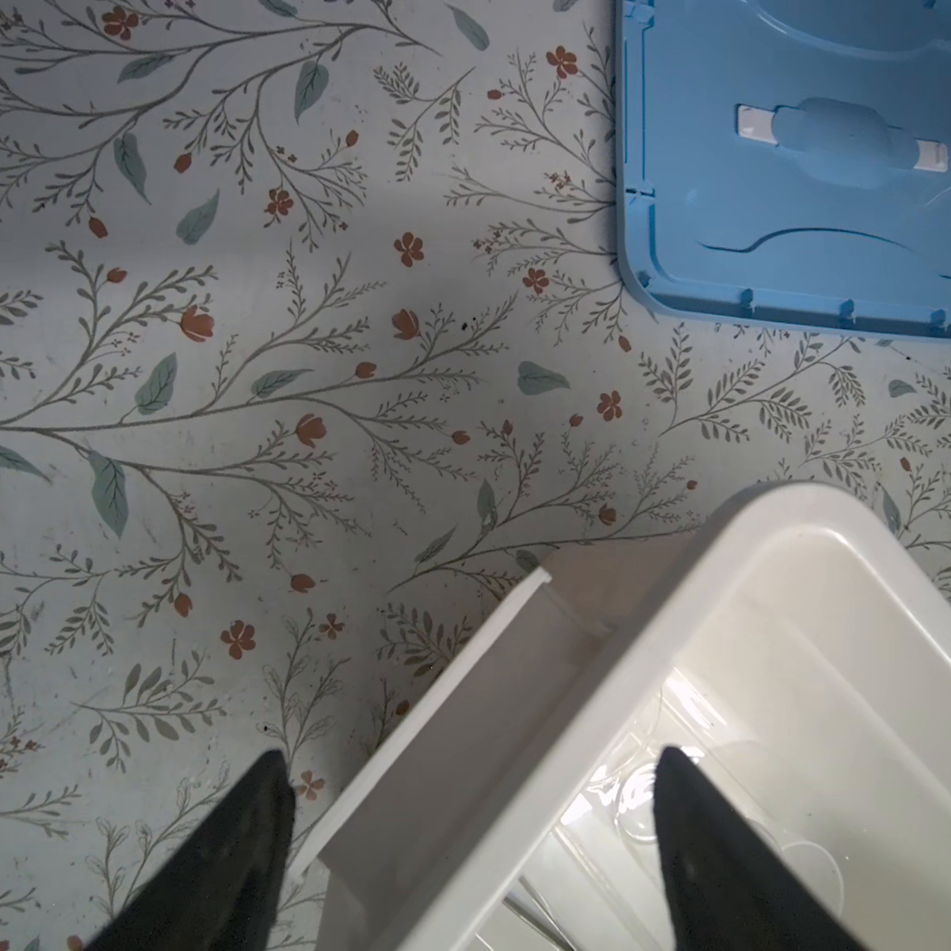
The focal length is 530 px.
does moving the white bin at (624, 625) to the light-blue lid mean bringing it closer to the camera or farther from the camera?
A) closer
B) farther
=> B
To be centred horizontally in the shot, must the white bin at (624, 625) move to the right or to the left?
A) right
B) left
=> B
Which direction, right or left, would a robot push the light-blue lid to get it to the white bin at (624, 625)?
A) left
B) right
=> A
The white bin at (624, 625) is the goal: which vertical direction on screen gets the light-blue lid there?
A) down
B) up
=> A
